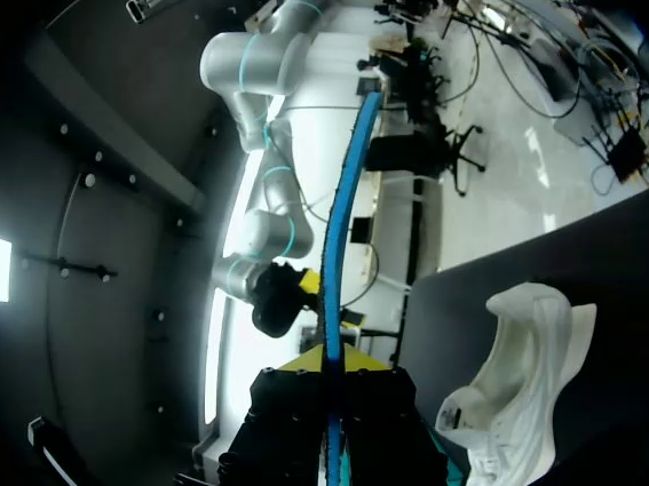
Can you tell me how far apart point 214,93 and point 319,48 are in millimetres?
2338

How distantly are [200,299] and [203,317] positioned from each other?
25.1cm

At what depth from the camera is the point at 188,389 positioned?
2.739m

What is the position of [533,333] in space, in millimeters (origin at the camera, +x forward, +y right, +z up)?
(137, 178, -75)

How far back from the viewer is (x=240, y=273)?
44.0cm

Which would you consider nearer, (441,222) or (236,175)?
(441,222)

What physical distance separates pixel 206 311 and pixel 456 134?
345.0cm

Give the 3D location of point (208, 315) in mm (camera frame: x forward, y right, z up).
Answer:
(2574, -1394, -845)

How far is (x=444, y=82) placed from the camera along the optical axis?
2349 millimetres

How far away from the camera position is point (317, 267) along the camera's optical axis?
10.302 ft

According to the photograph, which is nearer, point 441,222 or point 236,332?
point 441,222

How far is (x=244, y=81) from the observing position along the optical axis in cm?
32.7

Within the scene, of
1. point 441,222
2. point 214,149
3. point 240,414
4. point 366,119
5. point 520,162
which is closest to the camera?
point 366,119

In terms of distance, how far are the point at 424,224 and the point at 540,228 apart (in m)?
2.109

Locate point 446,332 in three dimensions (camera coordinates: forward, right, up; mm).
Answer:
(469, 275, -200)

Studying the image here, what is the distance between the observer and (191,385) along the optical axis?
9.128 feet

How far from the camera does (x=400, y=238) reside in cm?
321.1

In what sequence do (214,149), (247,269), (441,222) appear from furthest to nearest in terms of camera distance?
(214,149)
(441,222)
(247,269)

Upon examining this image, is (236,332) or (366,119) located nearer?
(366,119)

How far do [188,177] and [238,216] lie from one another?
96.6 cm

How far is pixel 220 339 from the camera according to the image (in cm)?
299.6

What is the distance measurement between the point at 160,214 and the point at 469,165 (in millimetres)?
3397

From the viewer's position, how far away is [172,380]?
2595mm
